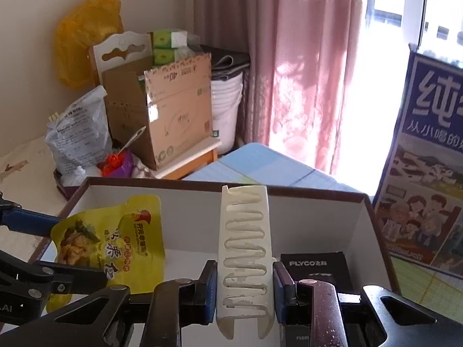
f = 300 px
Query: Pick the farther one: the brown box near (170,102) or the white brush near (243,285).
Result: The brown box, by depth.
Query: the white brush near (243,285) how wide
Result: Maybe 2.4 cm.
